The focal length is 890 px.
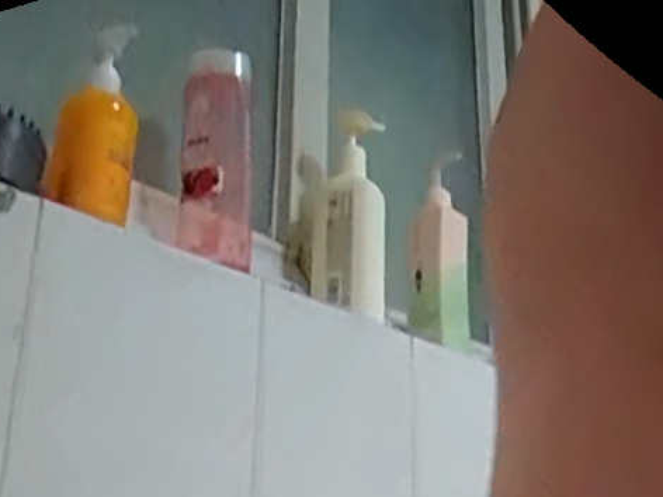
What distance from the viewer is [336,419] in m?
0.766

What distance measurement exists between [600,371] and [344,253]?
565mm

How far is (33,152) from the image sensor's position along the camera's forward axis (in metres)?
0.637

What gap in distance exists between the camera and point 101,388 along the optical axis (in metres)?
0.584

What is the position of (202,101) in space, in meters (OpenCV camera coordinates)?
(-0.117, -0.133, 0.808)

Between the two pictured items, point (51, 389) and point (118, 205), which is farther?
point (118, 205)

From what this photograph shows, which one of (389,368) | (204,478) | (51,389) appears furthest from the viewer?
(389,368)

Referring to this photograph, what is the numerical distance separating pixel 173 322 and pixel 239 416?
88 millimetres

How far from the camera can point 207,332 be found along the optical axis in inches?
26.43

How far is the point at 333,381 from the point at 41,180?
12.07 inches

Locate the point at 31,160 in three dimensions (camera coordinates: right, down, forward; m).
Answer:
(-0.215, -0.063, 0.634)

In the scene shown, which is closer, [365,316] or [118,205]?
[118,205]

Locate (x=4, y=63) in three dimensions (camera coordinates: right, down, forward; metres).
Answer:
(-0.232, -0.131, 0.627)

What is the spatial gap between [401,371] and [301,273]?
14.4 centimetres

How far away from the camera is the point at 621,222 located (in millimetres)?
319

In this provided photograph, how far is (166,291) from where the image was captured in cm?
65.5

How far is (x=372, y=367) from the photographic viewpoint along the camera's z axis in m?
0.843

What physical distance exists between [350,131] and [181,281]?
35.2 centimetres

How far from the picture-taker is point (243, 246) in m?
0.787

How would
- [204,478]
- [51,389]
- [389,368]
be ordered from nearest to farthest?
1. [51,389]
2. [204,478]
3. [389,368]

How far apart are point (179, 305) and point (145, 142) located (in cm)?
17.7

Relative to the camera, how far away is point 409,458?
2.688 ft

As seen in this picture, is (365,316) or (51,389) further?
(365,316)
